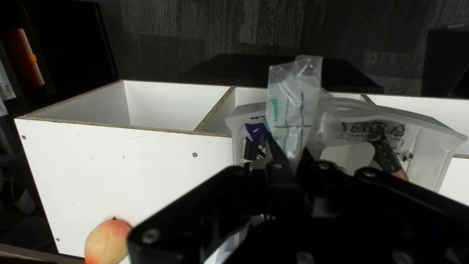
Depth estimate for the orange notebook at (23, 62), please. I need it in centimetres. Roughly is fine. 85 centimeters
